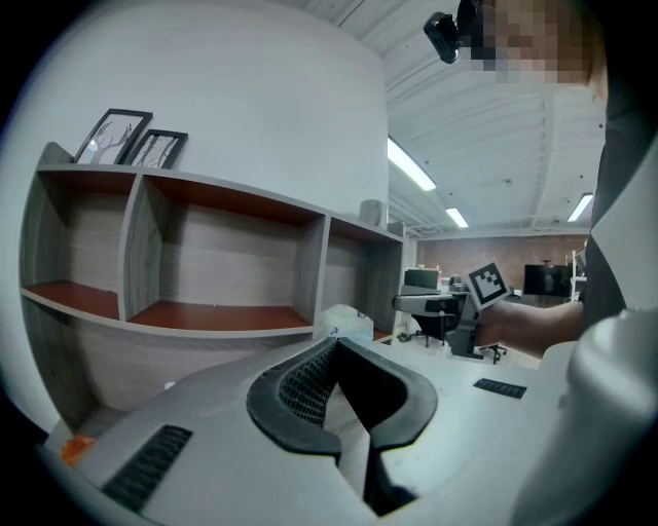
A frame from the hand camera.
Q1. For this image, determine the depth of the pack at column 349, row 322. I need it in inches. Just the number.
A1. 13.4

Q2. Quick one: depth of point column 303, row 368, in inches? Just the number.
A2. 2.7

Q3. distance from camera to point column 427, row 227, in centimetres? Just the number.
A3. 403.0

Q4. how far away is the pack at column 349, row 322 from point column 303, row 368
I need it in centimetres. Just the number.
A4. 28.9

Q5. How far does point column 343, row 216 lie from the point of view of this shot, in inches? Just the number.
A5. 11.6

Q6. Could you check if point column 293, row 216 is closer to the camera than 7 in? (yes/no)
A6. no

